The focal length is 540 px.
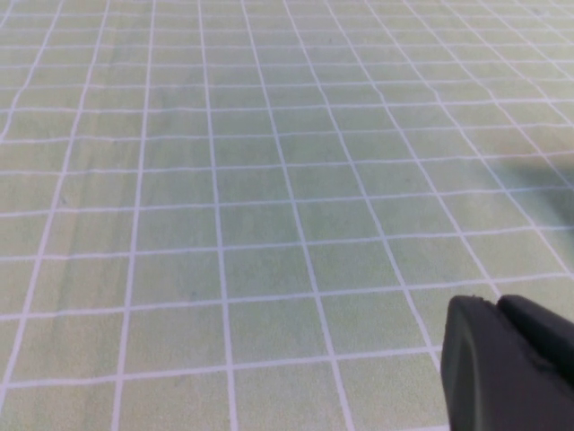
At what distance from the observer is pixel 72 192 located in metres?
0.345

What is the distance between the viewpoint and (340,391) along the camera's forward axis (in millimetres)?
245

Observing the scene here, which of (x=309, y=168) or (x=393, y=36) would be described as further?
(x=393, y=36)

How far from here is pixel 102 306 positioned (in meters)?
0.277

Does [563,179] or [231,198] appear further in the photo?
[563,179]

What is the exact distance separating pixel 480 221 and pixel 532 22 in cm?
38.4

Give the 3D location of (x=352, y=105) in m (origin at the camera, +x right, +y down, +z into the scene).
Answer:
(0.057, -0.098, 0.449)

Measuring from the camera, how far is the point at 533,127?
0.434 m

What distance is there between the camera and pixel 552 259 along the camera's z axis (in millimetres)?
316

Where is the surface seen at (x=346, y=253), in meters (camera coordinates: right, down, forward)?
(0.036, 0.018, 0.313)

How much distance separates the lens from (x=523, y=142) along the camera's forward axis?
0.415 m

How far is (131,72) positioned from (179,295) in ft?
0.876

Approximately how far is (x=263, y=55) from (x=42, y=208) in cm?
26.9

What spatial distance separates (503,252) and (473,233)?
0.021 m

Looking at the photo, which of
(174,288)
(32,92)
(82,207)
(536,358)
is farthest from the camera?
(32,92)

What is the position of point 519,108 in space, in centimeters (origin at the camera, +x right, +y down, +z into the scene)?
(19.7, -9.7, 45.7)

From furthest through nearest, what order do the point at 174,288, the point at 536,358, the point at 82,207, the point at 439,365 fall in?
the point at 82,207, the point at 174,288, the point at 439,365, the point at 536,358

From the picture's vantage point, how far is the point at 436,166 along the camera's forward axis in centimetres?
38.6

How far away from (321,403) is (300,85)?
1.005 feet

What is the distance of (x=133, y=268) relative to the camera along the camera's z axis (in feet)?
0.975

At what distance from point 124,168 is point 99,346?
146 mm

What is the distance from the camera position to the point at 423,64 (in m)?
0.518

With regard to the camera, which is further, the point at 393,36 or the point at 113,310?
the point at 393,36
